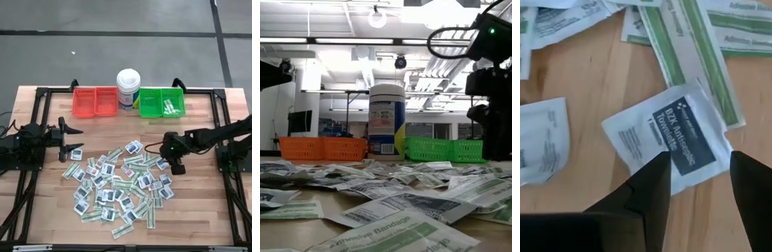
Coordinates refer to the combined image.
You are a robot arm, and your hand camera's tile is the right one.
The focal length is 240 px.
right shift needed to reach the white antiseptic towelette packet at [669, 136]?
No.

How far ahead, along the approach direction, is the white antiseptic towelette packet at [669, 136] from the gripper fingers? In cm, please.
2.2 cm.

